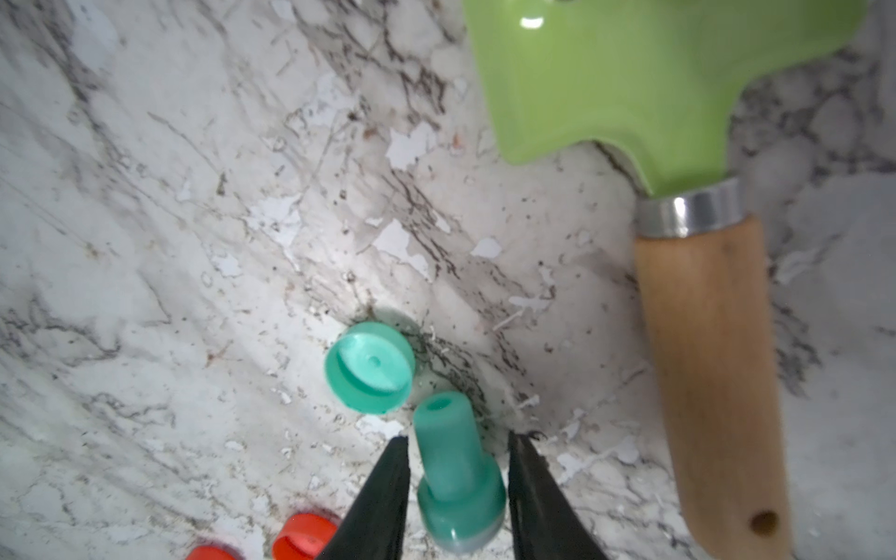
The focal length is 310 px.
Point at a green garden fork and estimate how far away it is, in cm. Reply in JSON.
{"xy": [654, 72], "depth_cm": 6.3}
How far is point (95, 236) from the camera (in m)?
0.094
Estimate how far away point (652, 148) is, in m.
0.066
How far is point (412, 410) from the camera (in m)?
0.104
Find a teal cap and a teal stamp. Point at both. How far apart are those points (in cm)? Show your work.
Teal cap: pixel (370, 367), depth ≈ 9.8 cm
Teal stamp: pixel (453, 465), depth ≈ 8.5 cm
Difference across the image ≈ 3.3 cm
Depth difference = 9.8 − 8.5 = 1.3 cm
Straight-line distance = √(difference across the image² + depth difference²) = √(3.3² + 1.3²) = 3.5 cm
